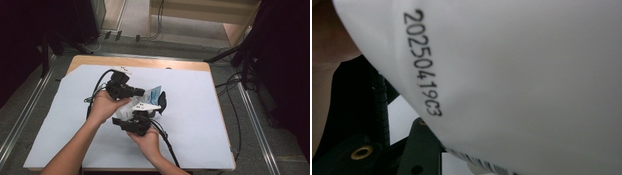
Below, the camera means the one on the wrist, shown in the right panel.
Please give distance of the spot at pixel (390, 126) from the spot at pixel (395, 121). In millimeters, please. My estimate is 15 millimeters.
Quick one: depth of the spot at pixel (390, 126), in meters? The spot at pixel (390, 126) sits about 0.323 meters away.
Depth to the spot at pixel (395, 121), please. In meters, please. 0.324 meters or so.
